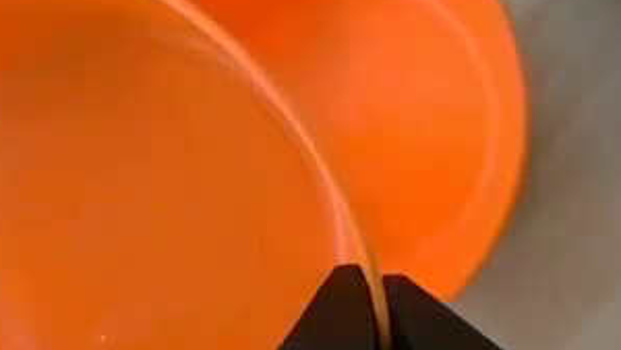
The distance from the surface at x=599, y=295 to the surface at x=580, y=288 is 0.5 cm.
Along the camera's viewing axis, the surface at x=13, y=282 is 15.1 cm out.
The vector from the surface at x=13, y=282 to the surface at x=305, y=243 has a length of 7.0 cm.
